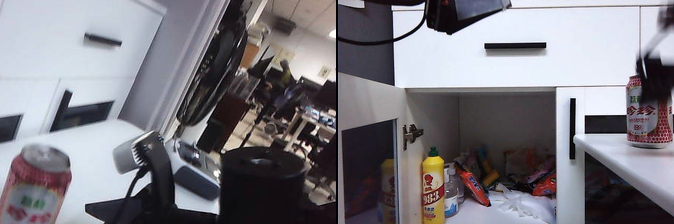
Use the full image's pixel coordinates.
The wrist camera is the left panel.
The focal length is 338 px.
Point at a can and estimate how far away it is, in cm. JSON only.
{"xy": [31, 199], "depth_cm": 33.5}
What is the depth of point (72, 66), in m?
0.661
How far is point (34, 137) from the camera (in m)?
0.652
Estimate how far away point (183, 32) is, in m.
0.904
